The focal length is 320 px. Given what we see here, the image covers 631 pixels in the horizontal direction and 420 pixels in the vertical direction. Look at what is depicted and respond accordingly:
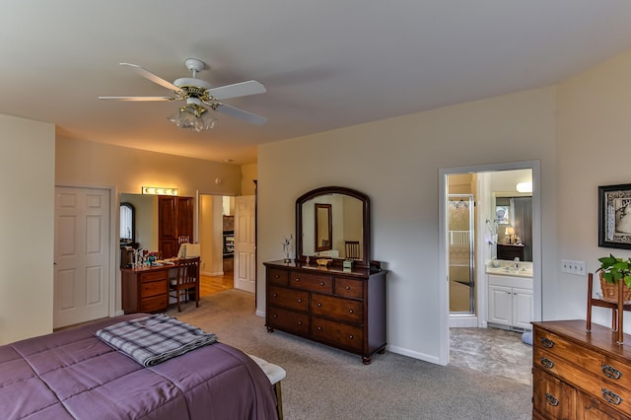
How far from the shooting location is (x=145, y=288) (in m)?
4.88

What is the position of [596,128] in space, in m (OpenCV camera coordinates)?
(2.10, -0.61, 2.41)

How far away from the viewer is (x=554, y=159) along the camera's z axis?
2773 mm

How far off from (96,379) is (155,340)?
38 cm

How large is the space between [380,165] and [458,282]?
2.28 m

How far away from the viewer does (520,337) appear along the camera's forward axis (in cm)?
411

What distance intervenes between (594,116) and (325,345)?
330 centimetres

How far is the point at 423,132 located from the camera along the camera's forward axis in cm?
353

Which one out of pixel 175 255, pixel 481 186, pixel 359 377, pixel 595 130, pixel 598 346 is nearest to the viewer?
pixel 598 346

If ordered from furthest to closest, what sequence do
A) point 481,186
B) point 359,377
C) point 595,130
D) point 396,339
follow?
point 481,186, point 396,339, point 359,377, point 595,130

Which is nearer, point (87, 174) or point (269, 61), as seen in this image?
point (269, 61)

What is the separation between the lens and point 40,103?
10.4ft

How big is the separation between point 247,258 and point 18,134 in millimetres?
4008

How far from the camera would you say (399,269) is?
145 inches

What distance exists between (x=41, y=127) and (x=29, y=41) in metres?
2.27

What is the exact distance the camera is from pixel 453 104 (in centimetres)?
327

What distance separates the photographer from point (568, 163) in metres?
2.65

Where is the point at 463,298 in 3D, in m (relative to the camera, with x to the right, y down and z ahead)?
(2.14, 1.27, 4.65)

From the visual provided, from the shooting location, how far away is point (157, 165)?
556 centimetres

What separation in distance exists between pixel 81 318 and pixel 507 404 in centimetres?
535

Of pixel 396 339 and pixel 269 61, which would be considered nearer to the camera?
pixel 269 61

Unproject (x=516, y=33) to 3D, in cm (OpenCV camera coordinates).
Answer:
(123, -108, 197)

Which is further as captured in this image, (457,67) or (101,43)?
(457,67)
